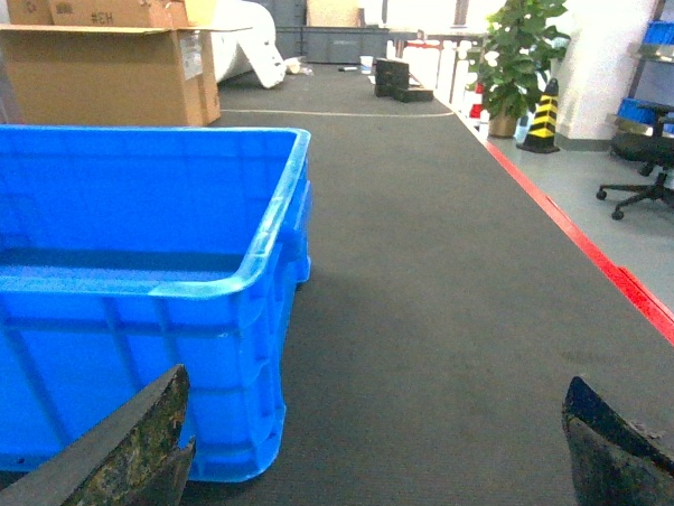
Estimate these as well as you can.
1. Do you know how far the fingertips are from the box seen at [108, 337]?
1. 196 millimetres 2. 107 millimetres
1
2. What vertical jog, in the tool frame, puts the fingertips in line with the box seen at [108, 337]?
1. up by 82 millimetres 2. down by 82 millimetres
2
